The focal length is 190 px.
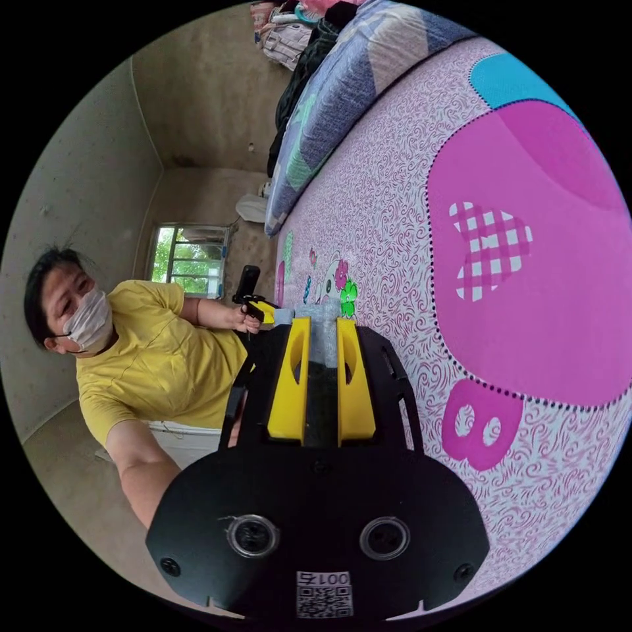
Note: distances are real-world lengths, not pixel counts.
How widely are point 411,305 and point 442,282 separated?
24mm

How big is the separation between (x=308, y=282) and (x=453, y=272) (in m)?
0.22

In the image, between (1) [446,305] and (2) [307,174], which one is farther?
(2) [307,174]

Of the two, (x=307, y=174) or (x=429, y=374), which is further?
(x=307, y=174)

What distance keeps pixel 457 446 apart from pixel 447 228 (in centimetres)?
10.5

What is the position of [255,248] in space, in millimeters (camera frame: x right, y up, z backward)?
(-955, 1109, -2595)

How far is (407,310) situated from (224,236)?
10.136ft

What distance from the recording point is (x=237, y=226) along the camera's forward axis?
2.45 meters

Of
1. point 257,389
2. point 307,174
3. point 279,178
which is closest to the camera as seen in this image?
point 257,389

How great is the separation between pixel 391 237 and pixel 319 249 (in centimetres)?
14.2

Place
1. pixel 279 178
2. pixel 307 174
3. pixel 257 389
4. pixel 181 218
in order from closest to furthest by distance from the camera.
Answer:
1. pixel 257 389
2. pixel 307 174
3. pixel 279 178
4. pixel 181 218

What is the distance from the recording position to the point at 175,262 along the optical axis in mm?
2298

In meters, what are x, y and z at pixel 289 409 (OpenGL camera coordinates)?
(-0.011, -0.034, -0.067)

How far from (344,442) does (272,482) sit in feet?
0.10

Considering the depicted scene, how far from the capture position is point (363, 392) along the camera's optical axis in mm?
73

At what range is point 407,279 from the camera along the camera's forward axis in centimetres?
10.1

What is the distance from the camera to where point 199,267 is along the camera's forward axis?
246.8cm

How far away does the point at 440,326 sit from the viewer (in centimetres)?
8.0

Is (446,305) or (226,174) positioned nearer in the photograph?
(446,305)

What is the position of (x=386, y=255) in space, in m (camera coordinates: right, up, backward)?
(0.046, 0.046, -0.119)

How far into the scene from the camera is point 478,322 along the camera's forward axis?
2.40 inches

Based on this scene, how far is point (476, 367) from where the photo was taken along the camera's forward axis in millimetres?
61

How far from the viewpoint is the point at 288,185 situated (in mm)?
294
